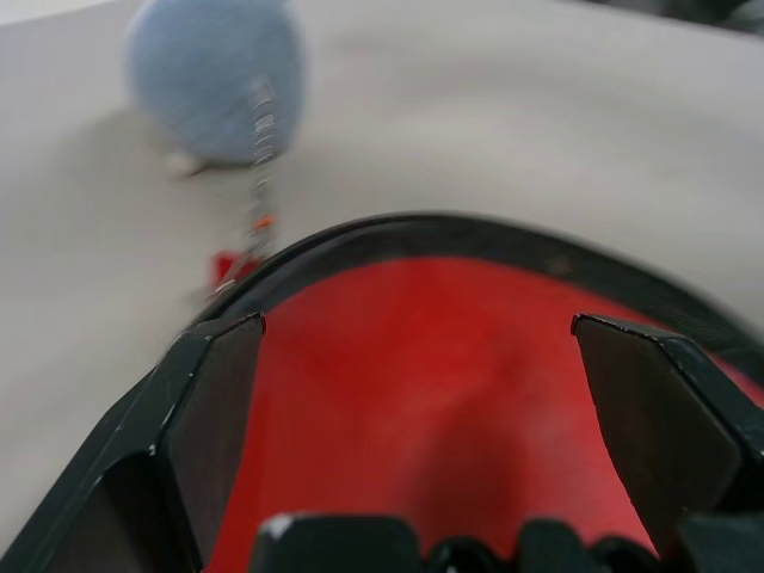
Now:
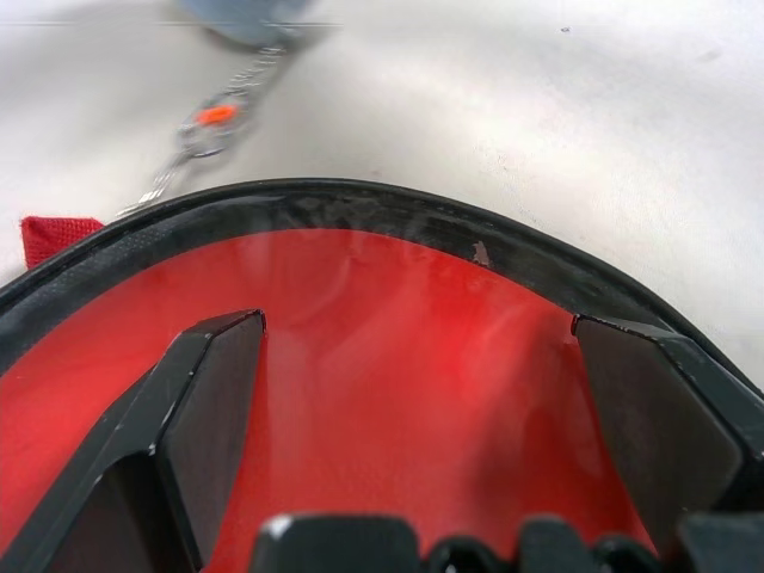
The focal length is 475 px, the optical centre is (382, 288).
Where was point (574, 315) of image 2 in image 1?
on the gripper
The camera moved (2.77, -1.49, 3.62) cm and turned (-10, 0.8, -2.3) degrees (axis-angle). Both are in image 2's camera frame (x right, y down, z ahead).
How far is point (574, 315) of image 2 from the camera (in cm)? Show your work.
Same point in image 1: it moves with the camera, so can't triangulate
Depth: about 10.7 cm
